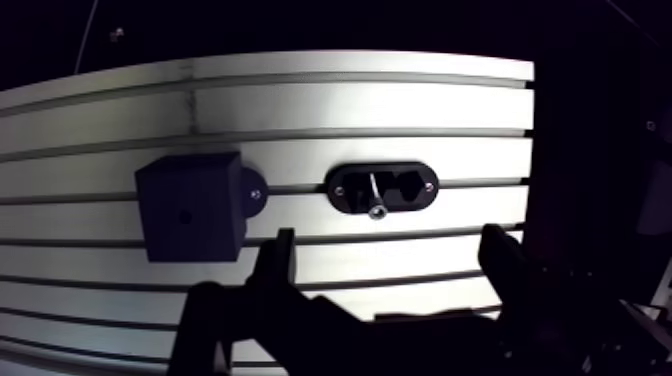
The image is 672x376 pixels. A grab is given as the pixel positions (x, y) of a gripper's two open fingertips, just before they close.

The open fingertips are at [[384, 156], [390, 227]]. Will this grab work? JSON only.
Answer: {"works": true}

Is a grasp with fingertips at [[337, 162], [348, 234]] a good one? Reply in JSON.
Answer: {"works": false, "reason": "slips"}

